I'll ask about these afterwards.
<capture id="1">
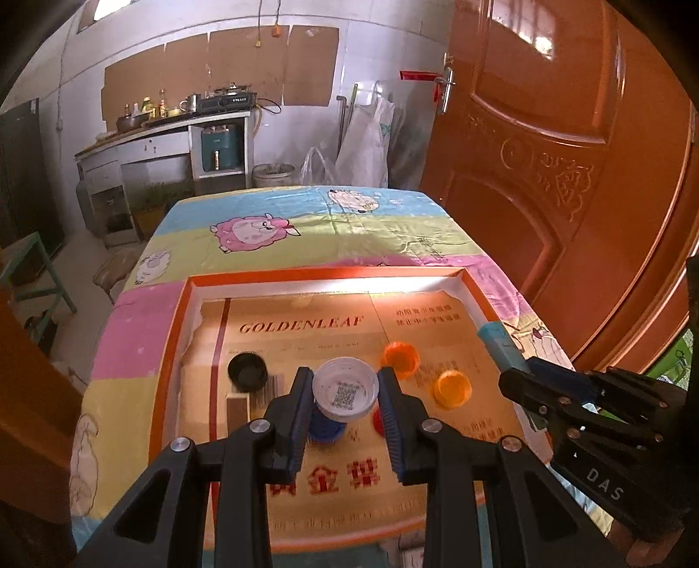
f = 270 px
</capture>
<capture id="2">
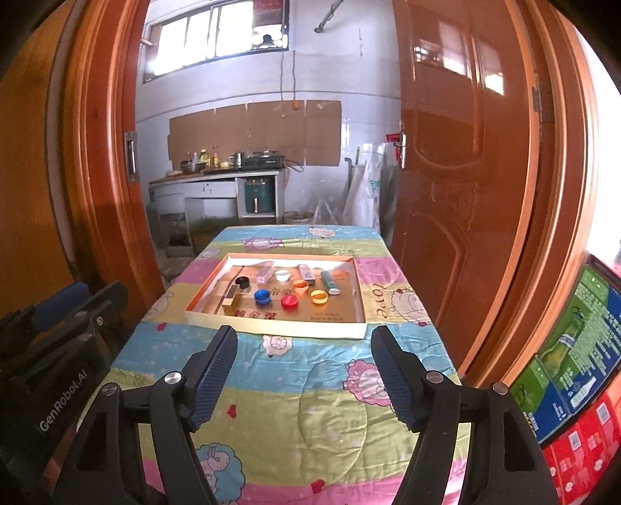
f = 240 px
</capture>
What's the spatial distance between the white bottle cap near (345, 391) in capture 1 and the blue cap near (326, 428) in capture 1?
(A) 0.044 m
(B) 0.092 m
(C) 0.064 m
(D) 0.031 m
(C) 0.064 m
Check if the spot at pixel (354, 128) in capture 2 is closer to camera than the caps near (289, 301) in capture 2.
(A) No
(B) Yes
(A) No
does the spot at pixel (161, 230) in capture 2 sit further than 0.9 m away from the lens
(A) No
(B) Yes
(B) Yes
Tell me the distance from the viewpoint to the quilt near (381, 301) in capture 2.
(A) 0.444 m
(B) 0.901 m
(A) 0.444 m
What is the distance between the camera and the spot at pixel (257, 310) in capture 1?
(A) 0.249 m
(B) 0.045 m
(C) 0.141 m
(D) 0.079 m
(A) 0.249 m
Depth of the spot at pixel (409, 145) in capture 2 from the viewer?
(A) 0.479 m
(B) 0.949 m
(B) 0.949 m
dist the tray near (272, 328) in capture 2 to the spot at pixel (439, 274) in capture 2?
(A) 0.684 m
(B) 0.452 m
(A) 0.684 m
